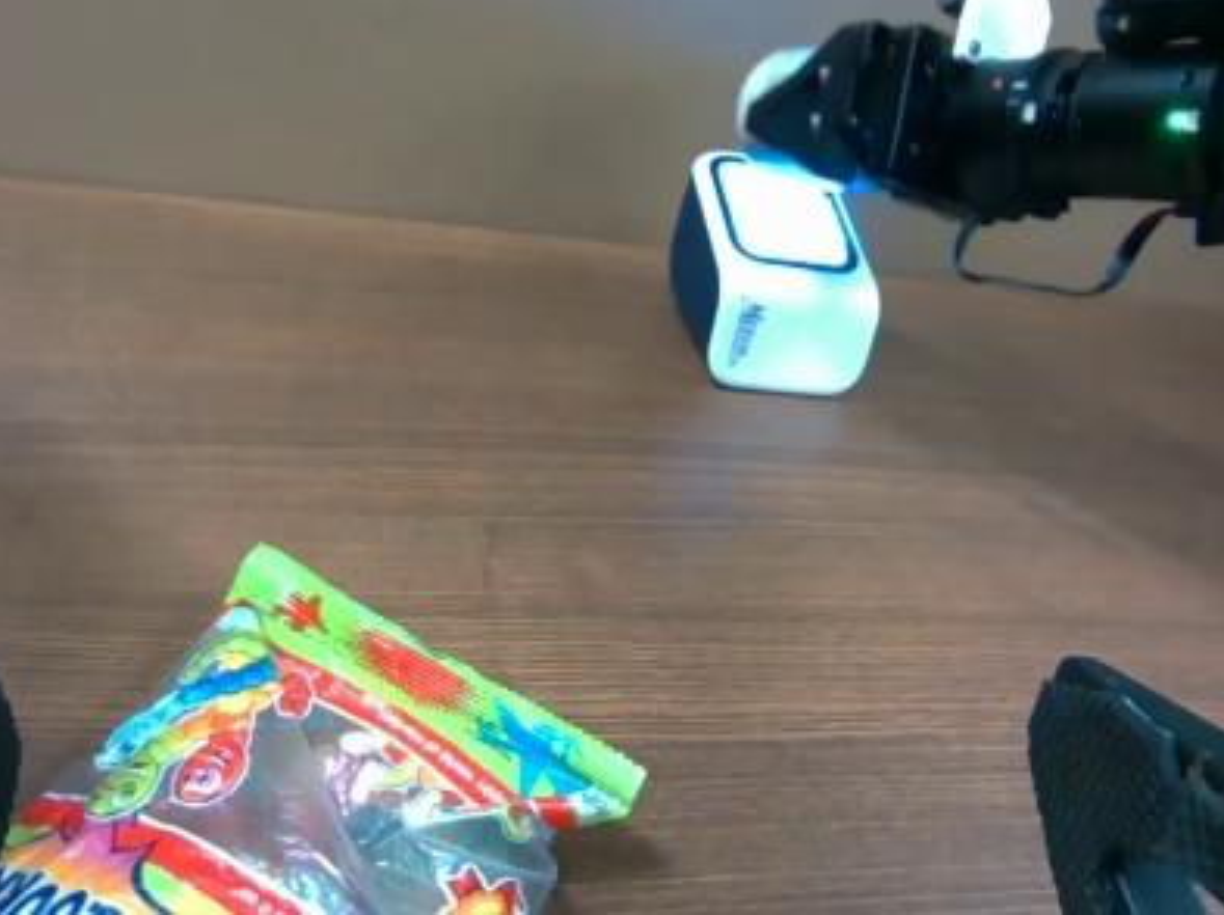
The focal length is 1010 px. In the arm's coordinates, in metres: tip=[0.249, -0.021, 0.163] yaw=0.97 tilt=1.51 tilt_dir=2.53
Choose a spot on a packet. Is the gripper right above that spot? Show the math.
Packet: pixel (334, 779)
Where the gripper would land: below the image
Offset right in the image ≈ -0.022 m
Offset up in the image ≈ 0.108 m
Image right, in the arm's axes = (cos(yaw), sin(yaw)) = (cos(0.97), sin(0.97)) = (0.565, 0.825)
Image up, in the arm's axes = (-sin(yaw), cos(yaw)) = (-0.825, 0.565)
Move = offset right * image right + offset up * image up = -0.022 * (0.565, 0.825) + 0.108 * (-0.825, 0.565) = (-0.102, 0.043) m
New position = tip + move = (0.249, -0.021) + (-0.102, 0.043) = (0.147, 0.022) m
Distance to move = sqrt((-0.102)^2 + 0.043^2) = 0.111 m
Lined up (within 0.02 m)? 0.111 >= 0.02, so no
